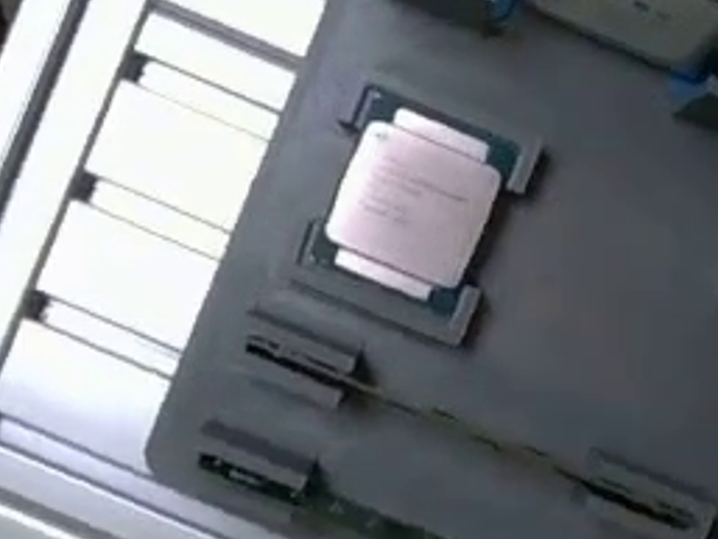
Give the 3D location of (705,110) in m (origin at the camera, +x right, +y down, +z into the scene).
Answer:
(0.097, -0.044, 0.306)

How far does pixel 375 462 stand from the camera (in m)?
0.327

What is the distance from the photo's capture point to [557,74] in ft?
1.068

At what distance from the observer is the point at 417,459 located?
0.326m

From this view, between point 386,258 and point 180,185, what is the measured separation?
0.072m

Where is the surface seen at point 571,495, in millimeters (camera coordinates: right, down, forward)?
(63, 67, 323)

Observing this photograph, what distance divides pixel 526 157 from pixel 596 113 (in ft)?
0.091

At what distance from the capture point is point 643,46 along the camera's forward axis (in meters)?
0.308

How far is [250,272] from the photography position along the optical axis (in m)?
0.331

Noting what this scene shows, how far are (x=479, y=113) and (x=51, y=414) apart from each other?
0.524ft

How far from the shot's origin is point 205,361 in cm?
33.2

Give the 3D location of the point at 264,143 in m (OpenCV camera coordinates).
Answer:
(-0.029, -0.038, 0.339)

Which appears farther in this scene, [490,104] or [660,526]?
[490,104]

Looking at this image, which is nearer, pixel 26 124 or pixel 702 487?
pixel 702 487

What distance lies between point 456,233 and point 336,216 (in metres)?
0.034

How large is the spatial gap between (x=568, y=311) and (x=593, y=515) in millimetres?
61

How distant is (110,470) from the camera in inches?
13.54

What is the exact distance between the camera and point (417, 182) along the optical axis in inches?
12.35

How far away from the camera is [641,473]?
32.1 centimetres

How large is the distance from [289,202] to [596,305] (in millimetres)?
96
